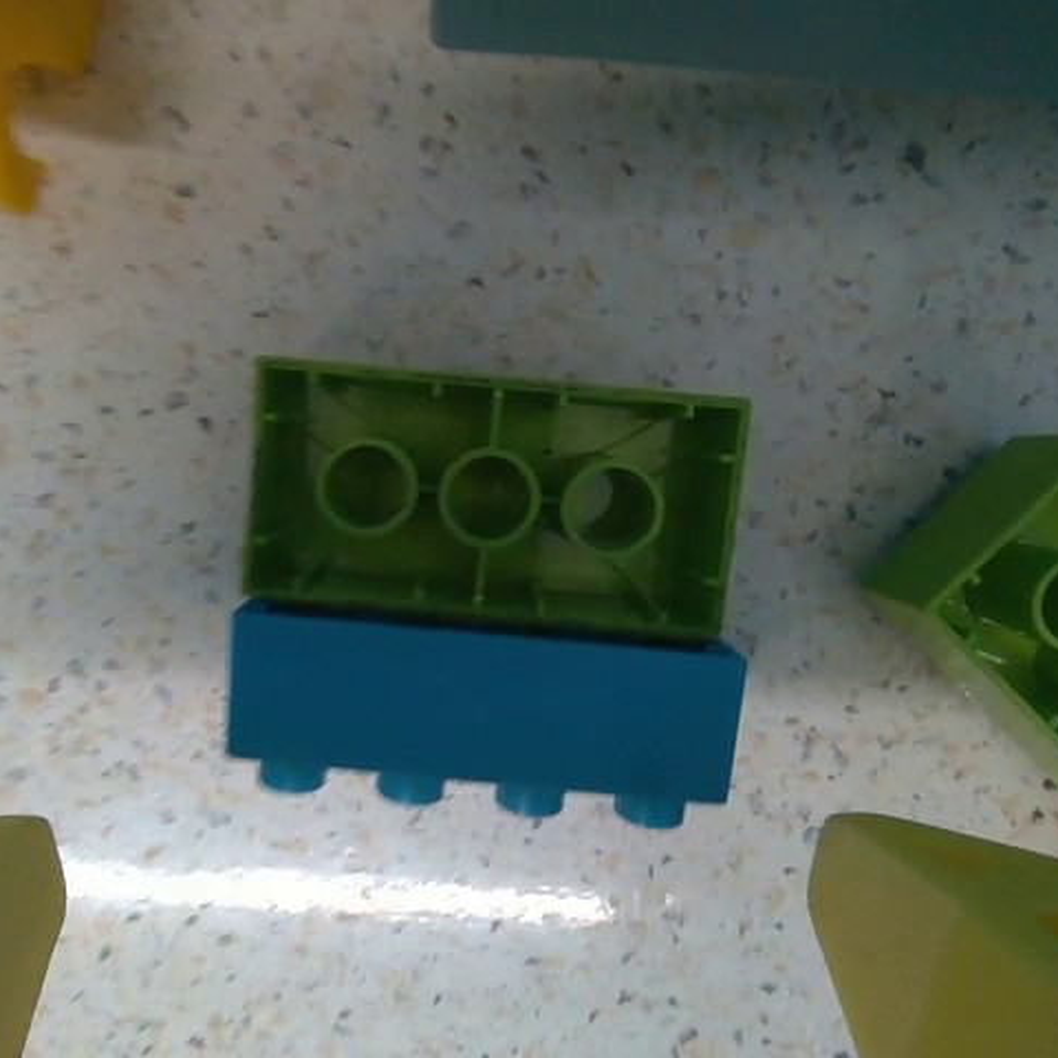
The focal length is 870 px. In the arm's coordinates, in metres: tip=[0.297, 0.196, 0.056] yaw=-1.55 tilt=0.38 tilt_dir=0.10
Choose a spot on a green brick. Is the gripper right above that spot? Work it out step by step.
Green brick: at (441, 497)
Where the gripper would land: (438, 806)
Offset right in the image ≈ 0.001 m
Offset up in the image ≈ 0.039 m
Image right, in the arm's axes = (cos(yaw), sin(yaw)) = (cos(-1.55), sin(-1.55)) = (0.021, -1.000)
Image up, in the arm's axes = (-sin(yaw), cos(yaw)) = (1.000, 0.021)
Move = offset right × image right + offset up × image up = 0.001 × (0.021, -1.000) + 0.039 × (1.000, 0.021) = (0.039, 0.000) m
Target = tip + move = (0.297, 0.196) + (0.039, 0.000) = (0.336, 0.196) m
Distance to move = √(0.039² + 0.000²) = 0.039 m
Lined up (within 0.02 m)? 0.039 ≥ 0.02, so no
